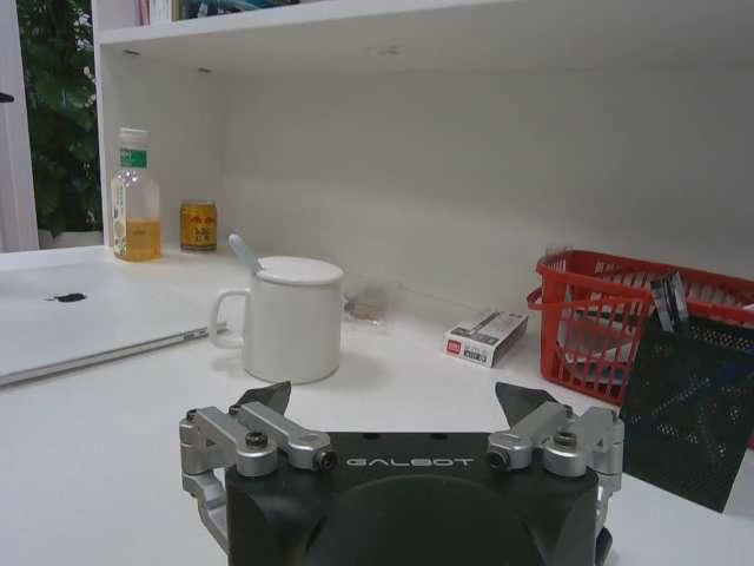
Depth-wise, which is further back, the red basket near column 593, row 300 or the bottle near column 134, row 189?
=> the bottle
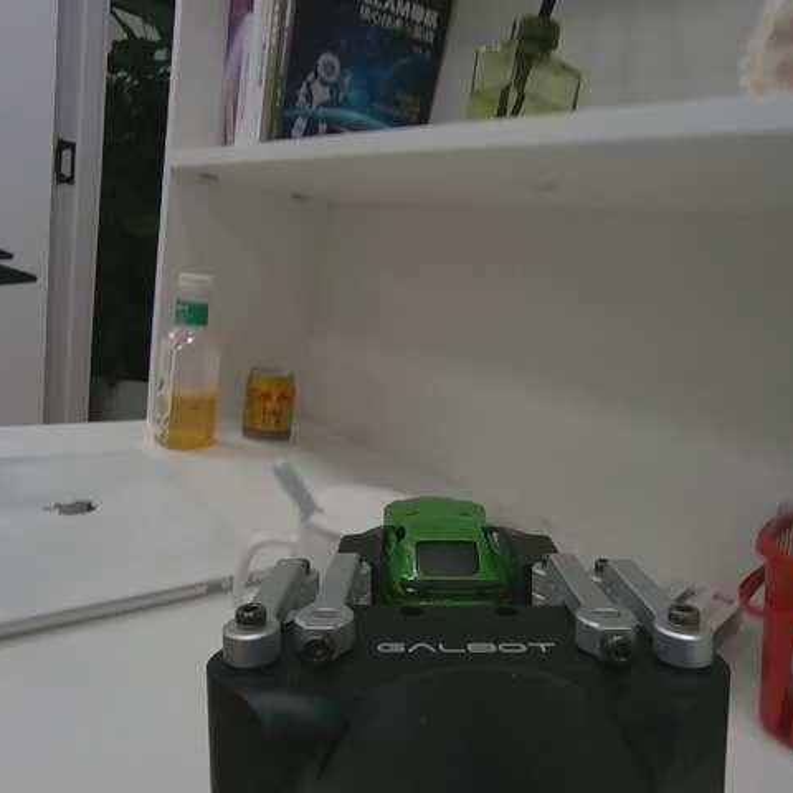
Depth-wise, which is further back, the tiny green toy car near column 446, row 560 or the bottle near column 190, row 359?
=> the bottle
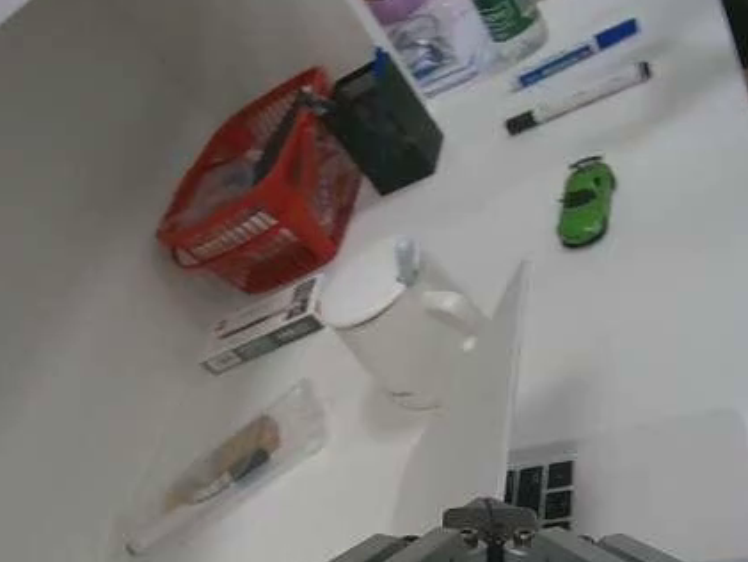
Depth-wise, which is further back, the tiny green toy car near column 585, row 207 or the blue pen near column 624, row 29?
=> the blue pen
